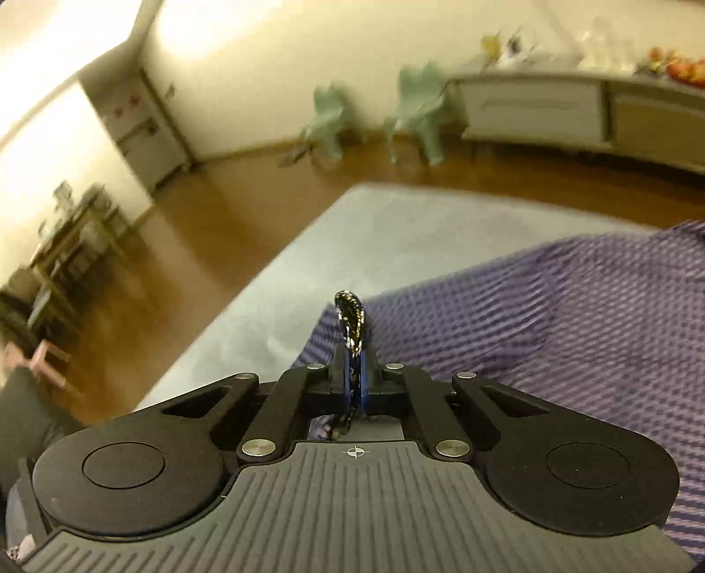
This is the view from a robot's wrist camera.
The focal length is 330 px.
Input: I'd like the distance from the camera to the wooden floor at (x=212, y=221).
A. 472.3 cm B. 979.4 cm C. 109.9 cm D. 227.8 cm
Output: D
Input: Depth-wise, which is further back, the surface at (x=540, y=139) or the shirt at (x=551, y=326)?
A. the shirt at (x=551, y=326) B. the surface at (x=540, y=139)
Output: B
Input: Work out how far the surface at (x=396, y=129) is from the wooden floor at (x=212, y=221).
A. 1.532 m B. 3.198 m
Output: A
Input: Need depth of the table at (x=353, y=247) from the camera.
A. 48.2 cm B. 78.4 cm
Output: A
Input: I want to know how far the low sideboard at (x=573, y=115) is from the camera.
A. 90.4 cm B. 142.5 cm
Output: A
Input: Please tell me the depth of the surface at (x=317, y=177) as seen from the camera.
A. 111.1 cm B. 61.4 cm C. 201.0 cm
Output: C
